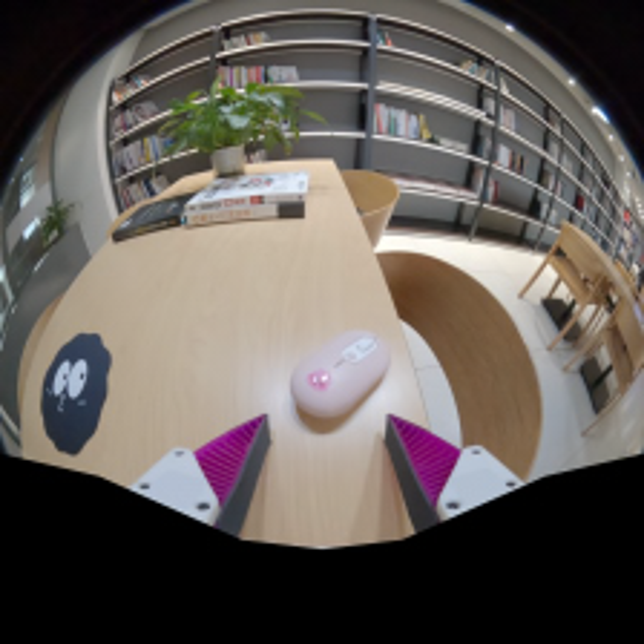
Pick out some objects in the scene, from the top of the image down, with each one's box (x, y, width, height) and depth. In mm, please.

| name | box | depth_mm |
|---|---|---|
| wooden chair | [342, 170, 58, 77] | 838 |
| book | [187, 172, 121, 41] | 470 |
| book | [112, 193, 81, 49] | 479 |
| book | [181, 201, 124, 26] | 462 |
| wooden chair | [377, 253, 166, 227] | 313 |
| pink computer mouse | [290, 331, 101, 86] | 200 |

